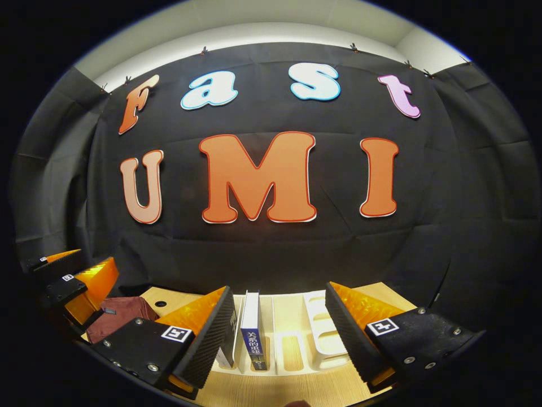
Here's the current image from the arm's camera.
1. Which one's further back, the spot at pixel x=154, y=293 or the spot at pixel x=297, y=140?
The spot at pixel x=154, y=293.
2. Which one's further back, the spot at pixel x=288, y=260 or the spot at pixel x=269, y=118?
The spot at pixel x=288, y=260.
3. How far off is the spot at pixel x=289, y=96 from whoever took this picture? A rough figure will do. Spell it out.
Five hundred thirteen millimetres.
4. How far away does the spot at pixel x=137, y=135 sit from the point where this was shot? A rough figure will do. Spell it out.
Five hundred thirty-two millimetres.
5. From the camera, how far is the spot at pixel x=232, y=242? A rough figure will do. Spell it out.
Five hundred eighty-five millimetres.
6. Give the 3D distance separating the spot at pixel x=297, y=140 and the spot at pixel x=288, y=260. A rough figure will do. Spell it out.
Four hundred forty-seven millimetres.
